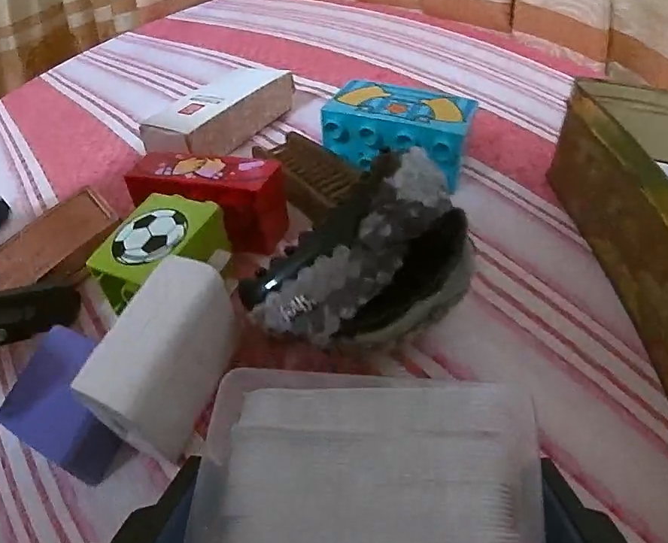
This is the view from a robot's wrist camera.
Of the two, the spot at x=342, y=158 and the spot at x=563, y=265, which is closest to the camera?

the spot at x=563, y=265

Of the two, the spot at x=34, y=244 and the spot at x=451, y=256, which is closest to the camera?

the spot at x=451, y=256

Give the depth of the spot at x=459, y=241 relative to the camera. [inches] No need to be exact.

approximately 4 inches

From the camera, how far is the spot at x=52, y=514, in inches? No need to be exact.

approximately 4 inches

